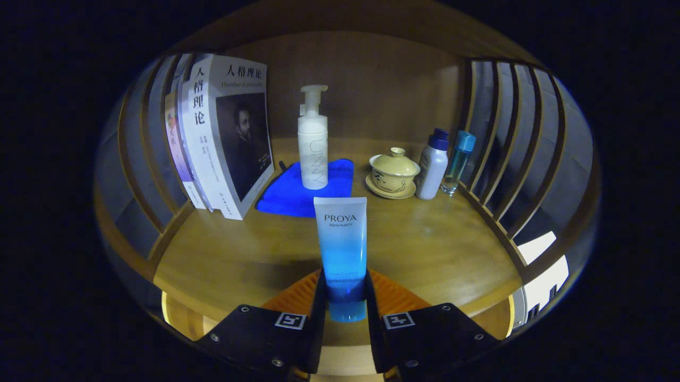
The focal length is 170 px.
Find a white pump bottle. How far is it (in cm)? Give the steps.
Position in the image: (312, 140)
Edges: (297, 137), (328, 137)
Span in the image = 328 - 297 = 31 px
True span ≈ 4.2 cm
Distance = focal length × true span / span in the image = 170 × 4.2 / 31 = 23.0 cm
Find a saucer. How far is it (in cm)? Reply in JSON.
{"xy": [392, 194], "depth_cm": 27.0}
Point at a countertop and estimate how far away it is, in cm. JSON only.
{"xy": [255, 254], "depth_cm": 17.9}
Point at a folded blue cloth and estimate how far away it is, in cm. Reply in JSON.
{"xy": [297, 196], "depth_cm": 24.3}
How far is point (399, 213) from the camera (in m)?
0.257
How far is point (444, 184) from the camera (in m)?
0.314
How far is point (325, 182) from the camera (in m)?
0.272
